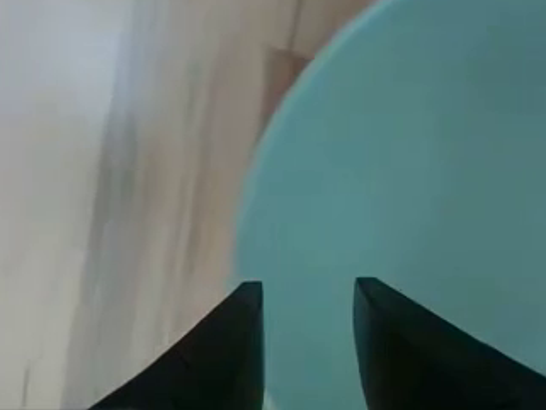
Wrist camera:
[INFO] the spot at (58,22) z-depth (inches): 6.9
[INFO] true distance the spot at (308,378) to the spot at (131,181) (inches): 3.6
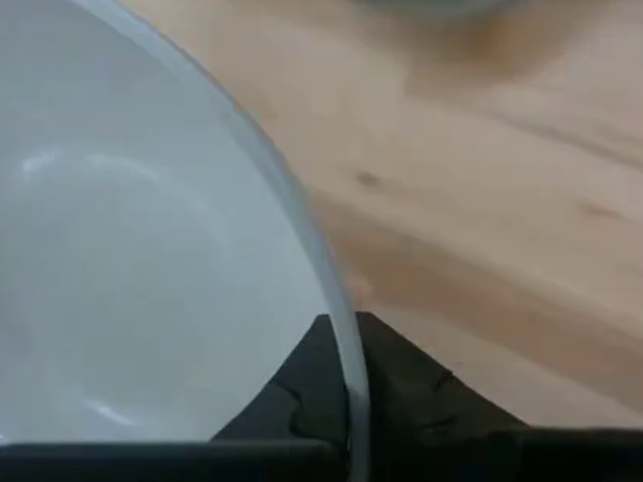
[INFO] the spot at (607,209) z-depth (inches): 10.3
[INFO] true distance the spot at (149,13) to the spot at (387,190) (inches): 8.6
